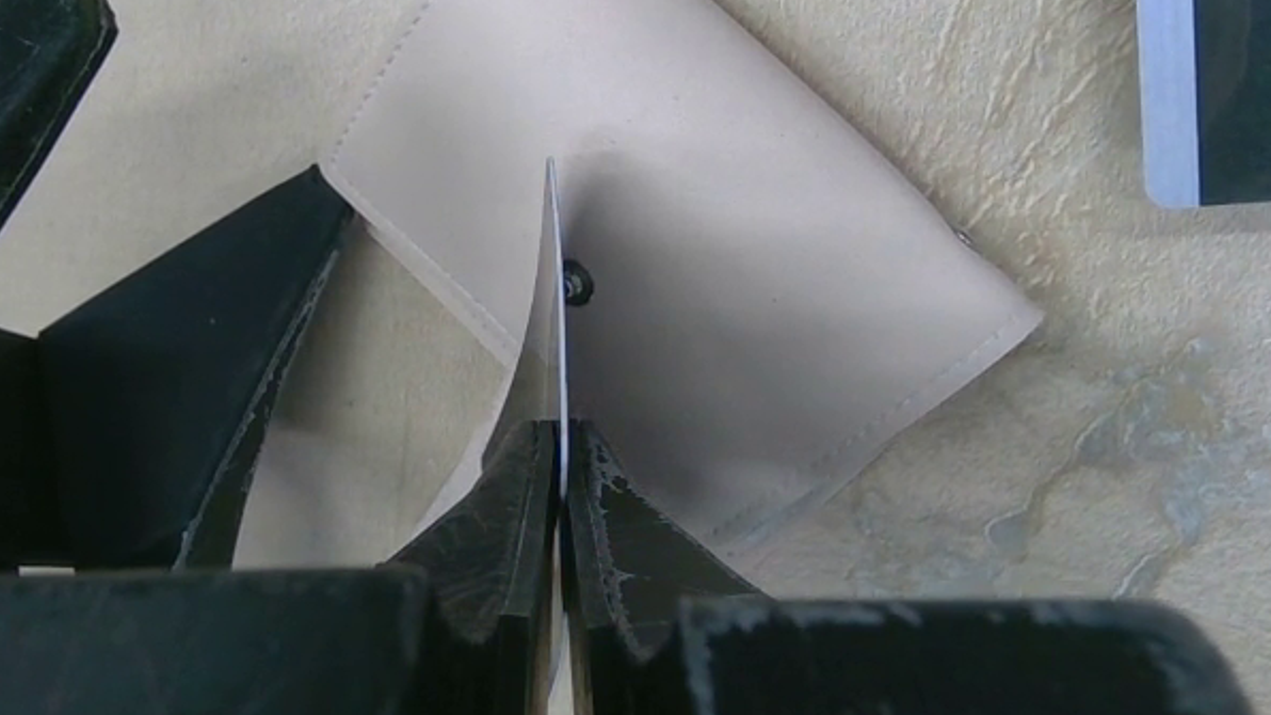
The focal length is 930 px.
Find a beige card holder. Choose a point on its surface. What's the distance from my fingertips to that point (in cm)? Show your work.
Where the fingertips would meet: pixel (561, 450), depth ≈ 14.8 cm
Beige card holder: pixel (798, 314), depth ≈ 14.5 cm
Ahead = object depth − fingertip depth = 14.5 − 14.8 = -0.3 cm
Right of the fingertips ≈ 3.7 cm
Down from the fingertips ≈ -2.2 cm
Distance = √(ahead² + right² + down²) = √((-0.3)² + 3.7² + (-2.2)²) = 4.3 cm
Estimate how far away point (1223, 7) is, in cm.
10.9
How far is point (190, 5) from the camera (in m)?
0.21
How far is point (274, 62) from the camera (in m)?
0.20
